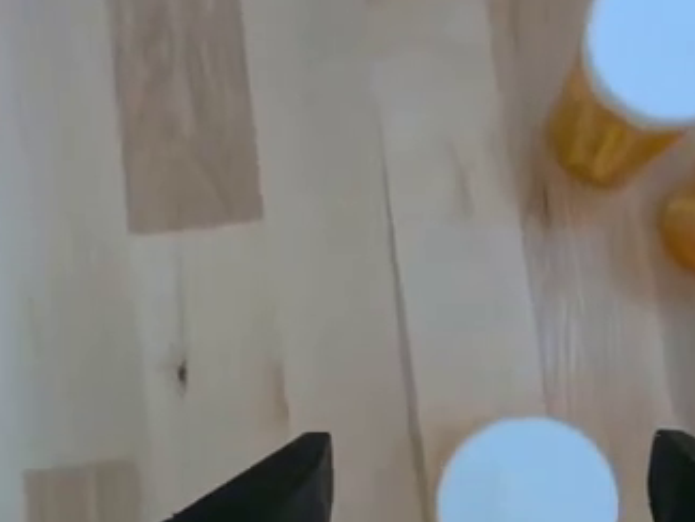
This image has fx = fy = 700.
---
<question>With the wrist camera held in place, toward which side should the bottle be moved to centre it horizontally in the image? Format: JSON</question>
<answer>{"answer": "left"}</answer>
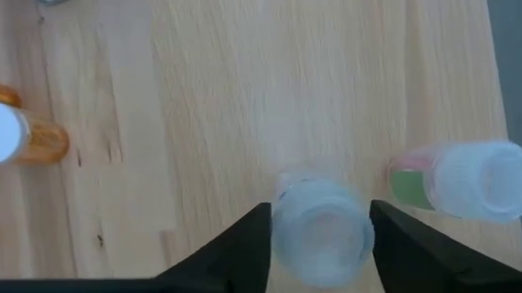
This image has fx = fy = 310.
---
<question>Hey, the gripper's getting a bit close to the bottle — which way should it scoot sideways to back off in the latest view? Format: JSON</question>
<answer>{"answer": "right"}</answer>
